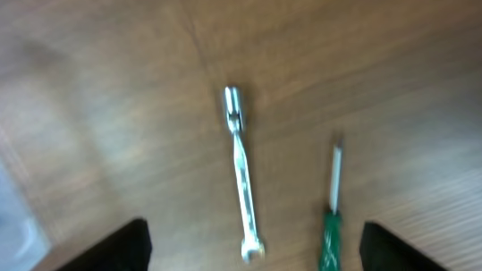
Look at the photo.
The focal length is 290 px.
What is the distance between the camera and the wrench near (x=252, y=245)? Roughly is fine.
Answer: 249 mm
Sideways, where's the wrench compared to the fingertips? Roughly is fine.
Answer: 3 mm to the left
